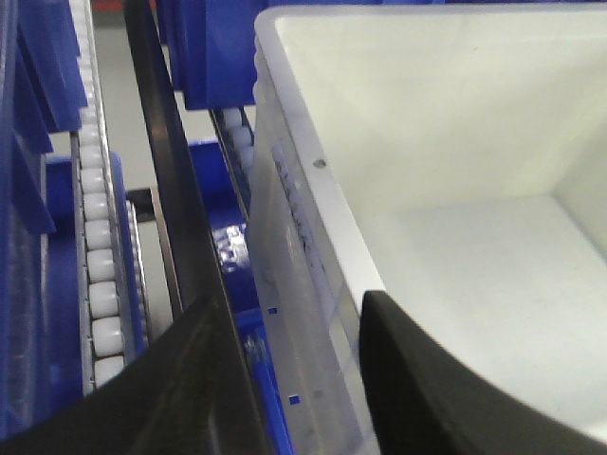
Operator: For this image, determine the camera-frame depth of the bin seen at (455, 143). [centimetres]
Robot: 43.9 centimetres
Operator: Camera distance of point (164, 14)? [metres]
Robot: 0.563 metres
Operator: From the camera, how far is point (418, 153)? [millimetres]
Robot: 436 millimetres
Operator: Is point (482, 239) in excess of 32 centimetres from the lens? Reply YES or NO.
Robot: YES
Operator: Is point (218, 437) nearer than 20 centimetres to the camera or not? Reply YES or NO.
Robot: NO
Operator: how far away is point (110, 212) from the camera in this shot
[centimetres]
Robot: 48.2 centimetres
